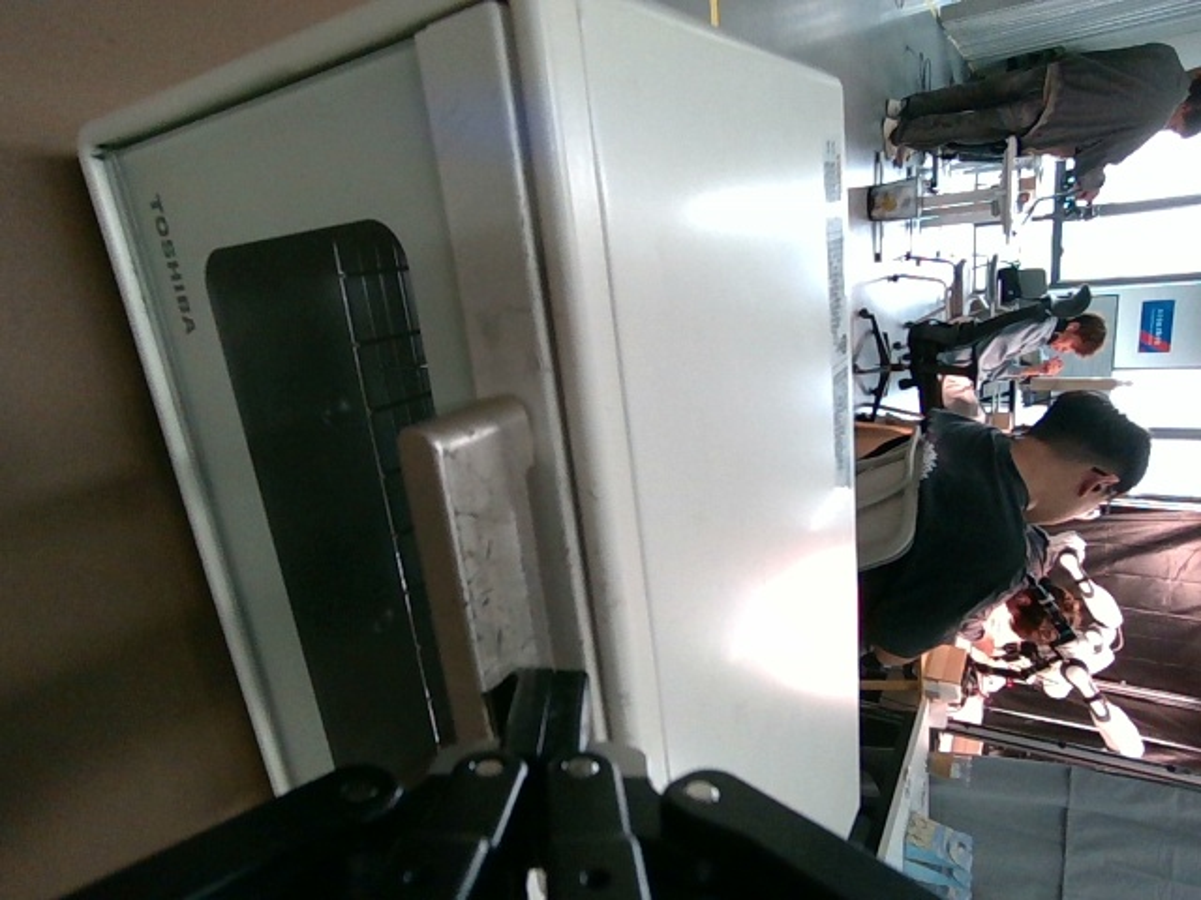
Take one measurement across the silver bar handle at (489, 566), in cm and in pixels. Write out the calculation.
Real size: about 5.7 cm
Edges: (460, 410), (510, 673)
Size in the image = sqrt((510 - 460)^2 + (673 - 410)^2) = 268 px
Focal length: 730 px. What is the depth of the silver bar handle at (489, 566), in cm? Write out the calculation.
Depth = focal length * real size / size in the image = 730 * 5.7 / 268 = 15.5 cm
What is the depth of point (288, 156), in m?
0.179
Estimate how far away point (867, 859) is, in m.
0.088
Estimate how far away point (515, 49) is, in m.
0.134
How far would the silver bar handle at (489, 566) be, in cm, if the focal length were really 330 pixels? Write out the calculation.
Depth = focal length * real size / size in the image = 330 * 5.7 / 268 = 7.0 cm
